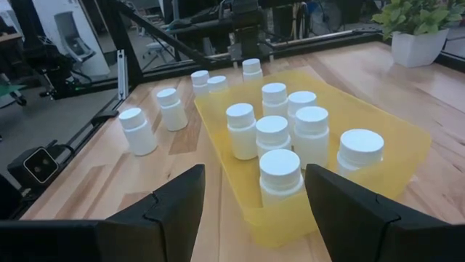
**Toward the cap located at [240, 112] in the image: is the yellow basket located at [280, 222] moved up or down?**
up

**If the bottle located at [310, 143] stays put, which way does the cap located at [240, 112] go to reach it, right or left?**
right

**compared to the yellow basket located at [280, 222], is the cap located at [240, 112] farther from or closer to the camera?**
farther

**I need the image direction: is the bottle up or down from the yellow basket located at [280, 222] in this shot?**
up

**In the robot's view, is the cap located at [240, 112] narrower than 16 mm?**
nope

